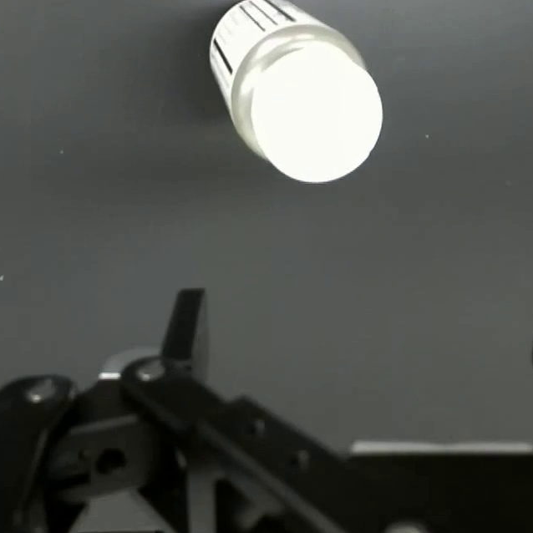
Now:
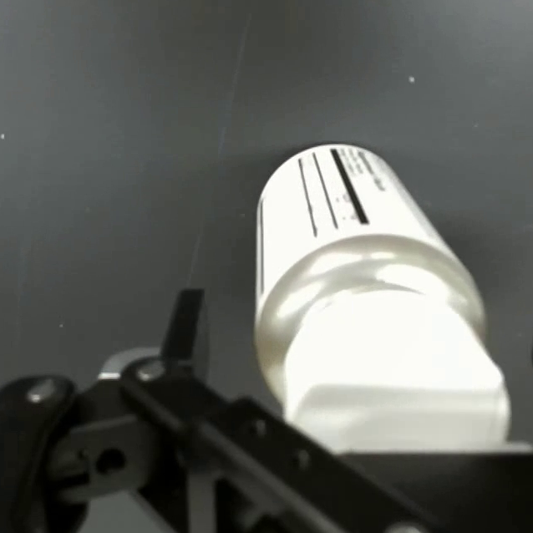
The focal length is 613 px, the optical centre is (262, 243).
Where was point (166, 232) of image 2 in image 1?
[141, 71]
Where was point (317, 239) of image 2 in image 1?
[266, 33]
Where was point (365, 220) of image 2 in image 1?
[294, 21]
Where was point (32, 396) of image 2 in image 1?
on the gripper
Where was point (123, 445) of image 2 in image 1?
on the gripper
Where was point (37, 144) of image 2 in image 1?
[40, 0]
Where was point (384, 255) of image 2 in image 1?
[308, 36]
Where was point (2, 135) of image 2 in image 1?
out of view
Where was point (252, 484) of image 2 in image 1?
on the gripper
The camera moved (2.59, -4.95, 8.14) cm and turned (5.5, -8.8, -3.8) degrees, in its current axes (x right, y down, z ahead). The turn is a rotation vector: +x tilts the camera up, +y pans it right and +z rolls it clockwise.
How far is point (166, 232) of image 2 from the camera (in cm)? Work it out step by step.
Match in image 1: (141, 71)
Lens distortion: small
With the camera's turn undone = (141, 71) rotated by (-5.5, 8.8, 3.8) degrees = (247, 131)
Parallax in y = 131 − 232 = -101 px
Pixels from centre = 131 − 243 = -112 px
Depth = (focal length × move down − pixels from centre × move ahead) / parallax = (613 × (-4.95) − (-112) × 8.14) / (-101) = (-3034.35 − (-911.68)) / (-101) = -2122.67 / (-101) = 21.0 cm
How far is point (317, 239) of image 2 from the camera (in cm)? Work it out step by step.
Match in image 1: (266, 33)
Lens distortion: small
With the camera's turn undone = (266, 33) rotated by (-5.5, 8.8, 3.8) degrees = (371, 98)
Parallax in y = 98 − 239 = -141 px
Pixels from centre = 98 − 243 = -145 px
Depth = (focal length × move down − pixels from centre × move ahead) / parallax = (613 × (-4.95) − (-145) × 8.14) / (-141) = (-3034.35 − (-1180.3)) / (-141) = -1854.05 / (-141) = 13.1 cm
